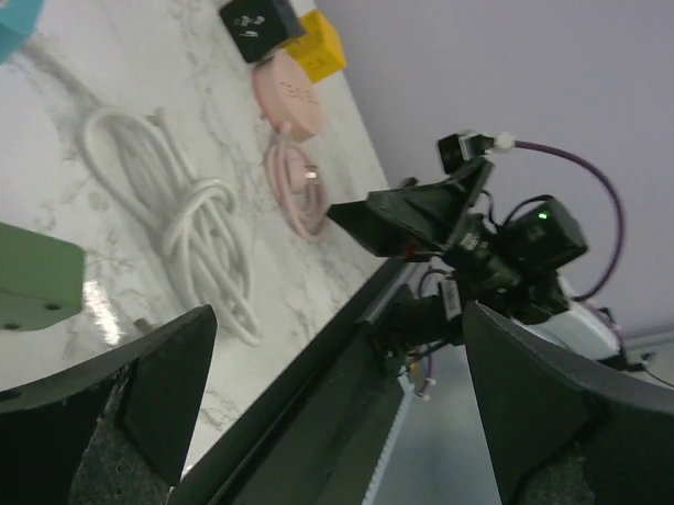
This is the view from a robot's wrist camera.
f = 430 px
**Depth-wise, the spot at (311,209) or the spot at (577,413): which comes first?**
the spot at (577,413)

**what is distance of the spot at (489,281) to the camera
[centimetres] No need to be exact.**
approx. 46 cm

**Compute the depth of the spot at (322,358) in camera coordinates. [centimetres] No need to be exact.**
approx. 43 cm

